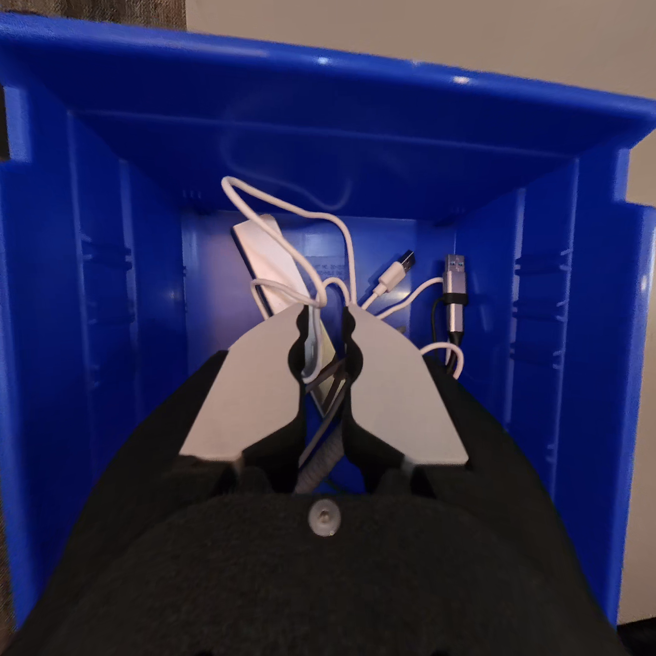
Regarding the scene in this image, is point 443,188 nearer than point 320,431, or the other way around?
point 443,188

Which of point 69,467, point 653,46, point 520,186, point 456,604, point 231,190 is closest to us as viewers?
point 456,604

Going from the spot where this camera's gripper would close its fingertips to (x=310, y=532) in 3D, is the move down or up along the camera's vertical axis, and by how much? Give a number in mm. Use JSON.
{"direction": "down", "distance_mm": 45}

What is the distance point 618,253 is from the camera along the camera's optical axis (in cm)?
10.8

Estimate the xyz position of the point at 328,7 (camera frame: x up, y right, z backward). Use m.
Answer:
(0.201, 0.000, -0.173)

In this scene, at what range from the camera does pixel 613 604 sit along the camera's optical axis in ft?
0.38

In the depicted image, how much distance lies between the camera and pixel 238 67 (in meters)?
0.08

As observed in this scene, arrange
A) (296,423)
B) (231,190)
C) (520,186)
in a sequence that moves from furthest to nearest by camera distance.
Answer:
(520,186) → (231,190) → (296,423)

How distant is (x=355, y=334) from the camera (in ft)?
0.34

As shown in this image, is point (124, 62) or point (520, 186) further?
point (520, 186)

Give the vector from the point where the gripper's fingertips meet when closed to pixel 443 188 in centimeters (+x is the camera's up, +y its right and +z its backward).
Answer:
(6.5, 6.3, -0.4)

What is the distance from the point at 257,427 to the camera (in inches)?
2.71

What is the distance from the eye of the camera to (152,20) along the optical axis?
0.79 metres

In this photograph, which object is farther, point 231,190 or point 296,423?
point 231,190

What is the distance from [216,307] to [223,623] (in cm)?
15.9

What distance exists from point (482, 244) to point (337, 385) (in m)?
0.13

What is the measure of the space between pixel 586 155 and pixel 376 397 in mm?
139

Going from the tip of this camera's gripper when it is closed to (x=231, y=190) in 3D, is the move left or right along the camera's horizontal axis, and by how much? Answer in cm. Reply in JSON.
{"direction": "left", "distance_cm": 4.1}

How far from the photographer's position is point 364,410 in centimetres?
7.4

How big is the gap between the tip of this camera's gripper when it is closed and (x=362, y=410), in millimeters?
77

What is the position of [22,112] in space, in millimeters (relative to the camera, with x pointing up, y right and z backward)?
(61, -87, -78)

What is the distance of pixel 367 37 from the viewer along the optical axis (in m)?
0.18

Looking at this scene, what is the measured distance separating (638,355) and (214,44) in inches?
6.95

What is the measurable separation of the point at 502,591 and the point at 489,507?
15 mm

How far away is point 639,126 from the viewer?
0.10 m

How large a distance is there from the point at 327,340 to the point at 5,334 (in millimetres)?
138

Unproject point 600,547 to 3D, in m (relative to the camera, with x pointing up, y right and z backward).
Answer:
(-0.094, 0.116, -0.117)
